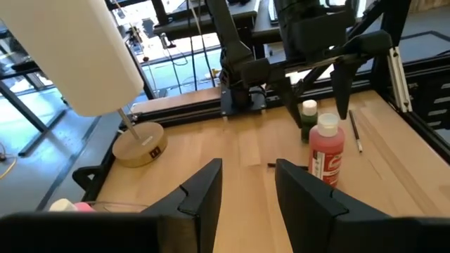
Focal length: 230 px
**To center the gripper on the dark green bottle seen at (310, 104), go left or right? Reply in plain English.**
To grasp the dark green bottle seen at (310, 104), the jaws have to slide right.

**What is the distance between the camera and the dark green bottle seen at (310, 104) (inches)? Reply in plain English.**
The range from the camera to the dark green bottle seen at (310, 104) is 17.8 inches.

